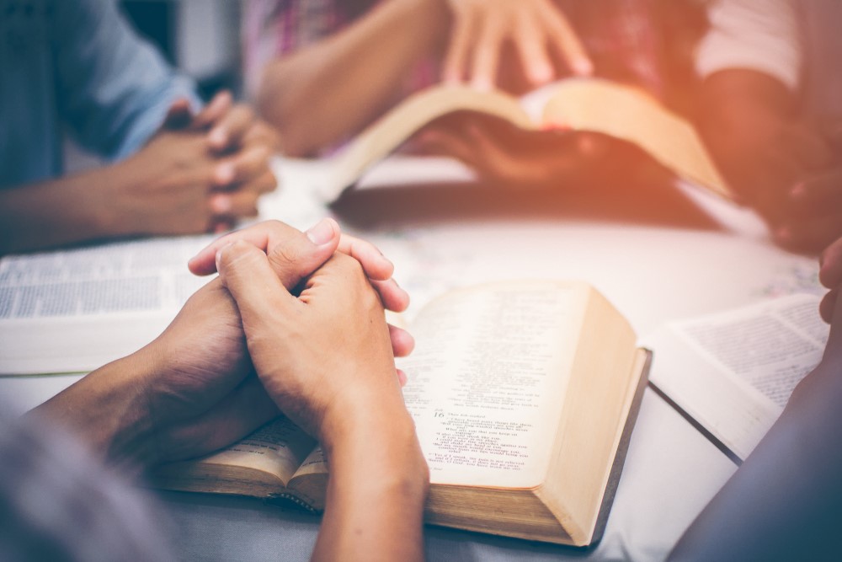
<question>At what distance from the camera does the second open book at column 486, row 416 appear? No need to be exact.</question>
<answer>395 mm</answer>
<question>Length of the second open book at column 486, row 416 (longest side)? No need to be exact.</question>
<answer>270 mm</answer>
